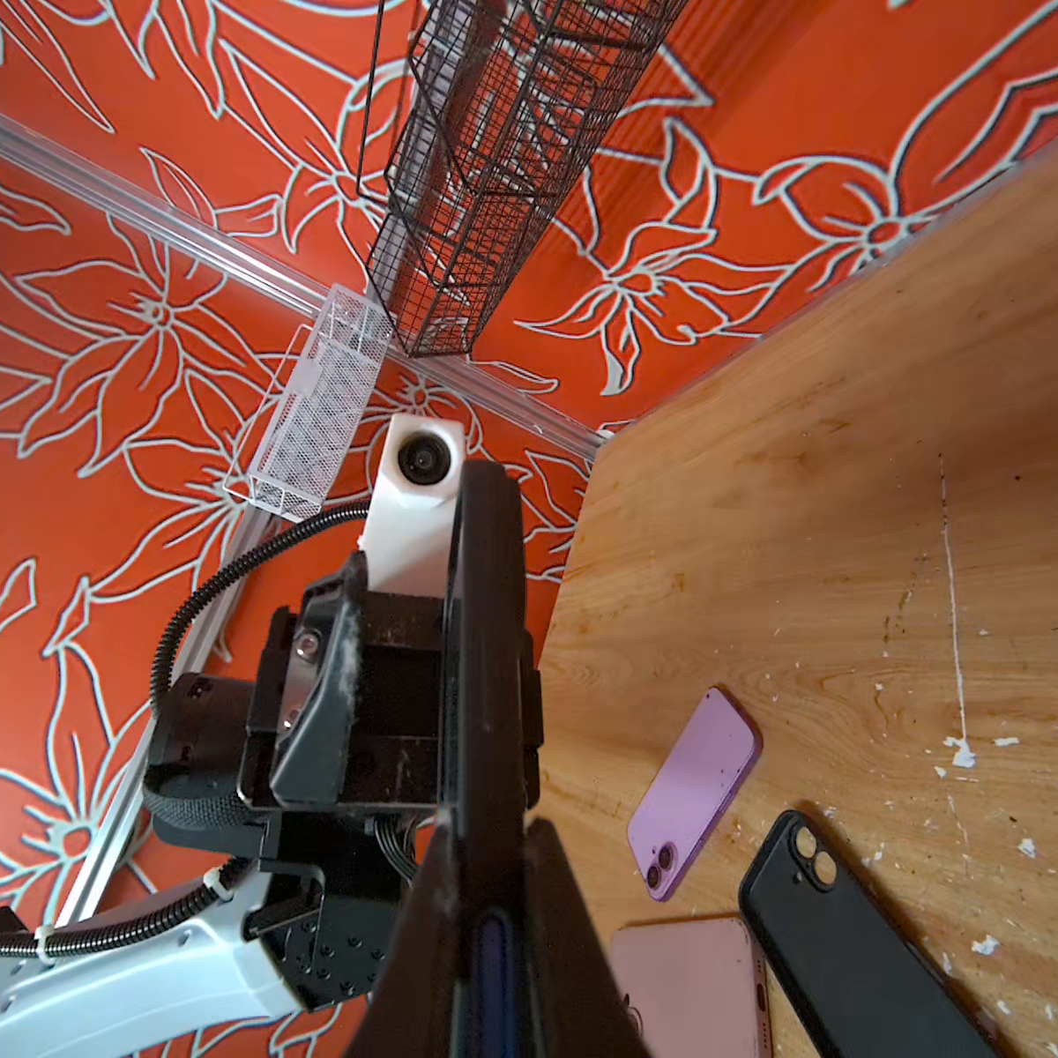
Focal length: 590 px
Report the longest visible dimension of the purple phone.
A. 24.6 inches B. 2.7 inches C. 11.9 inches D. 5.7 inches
D
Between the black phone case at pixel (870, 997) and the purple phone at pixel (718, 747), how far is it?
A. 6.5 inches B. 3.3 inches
A
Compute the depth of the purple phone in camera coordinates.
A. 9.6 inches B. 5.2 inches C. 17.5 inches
C
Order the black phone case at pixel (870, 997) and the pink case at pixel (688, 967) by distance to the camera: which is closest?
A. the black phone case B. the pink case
A
